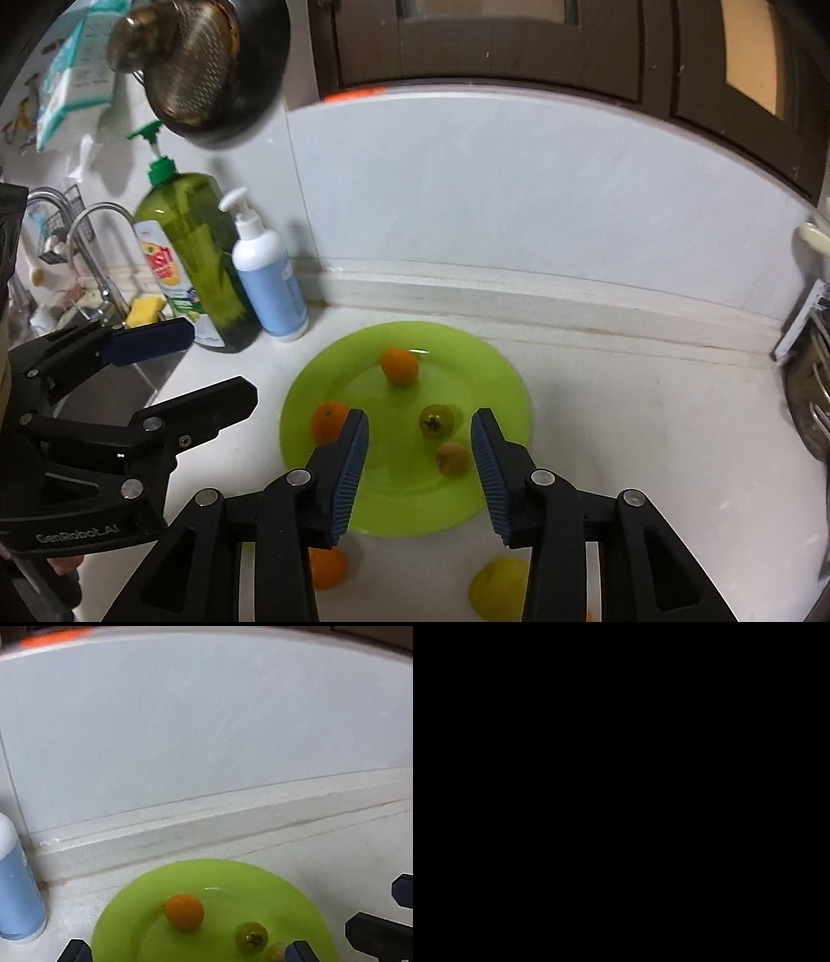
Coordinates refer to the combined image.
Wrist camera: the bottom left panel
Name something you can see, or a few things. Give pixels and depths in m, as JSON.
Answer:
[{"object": "small green fruit", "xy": [251, 937], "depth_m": 0.271}]

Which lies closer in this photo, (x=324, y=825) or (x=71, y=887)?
(x=71, y=887)

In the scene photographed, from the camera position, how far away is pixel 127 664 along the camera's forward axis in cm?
28.4

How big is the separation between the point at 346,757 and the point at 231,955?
0.327 metres

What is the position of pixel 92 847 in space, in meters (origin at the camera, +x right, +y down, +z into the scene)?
(-0.122, 0.055, 0.347)

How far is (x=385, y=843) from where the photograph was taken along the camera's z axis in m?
0.445

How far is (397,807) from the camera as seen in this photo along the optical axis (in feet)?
1.754

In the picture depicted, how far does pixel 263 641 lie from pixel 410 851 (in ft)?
1.169

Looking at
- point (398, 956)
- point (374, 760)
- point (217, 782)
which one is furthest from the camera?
point (374, 760)

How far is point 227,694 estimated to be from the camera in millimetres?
341

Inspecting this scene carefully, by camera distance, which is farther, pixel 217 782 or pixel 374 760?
pixel 374 760

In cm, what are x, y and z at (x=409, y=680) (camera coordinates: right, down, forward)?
(30.8, -18.7, 43.5)

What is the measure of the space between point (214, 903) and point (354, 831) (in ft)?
0.837

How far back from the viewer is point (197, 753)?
1.191 feet

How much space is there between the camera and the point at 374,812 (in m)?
0.512

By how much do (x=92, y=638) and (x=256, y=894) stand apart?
29.1cm

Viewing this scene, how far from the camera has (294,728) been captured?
398mm

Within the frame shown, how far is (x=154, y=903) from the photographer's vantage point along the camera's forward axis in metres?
0.315
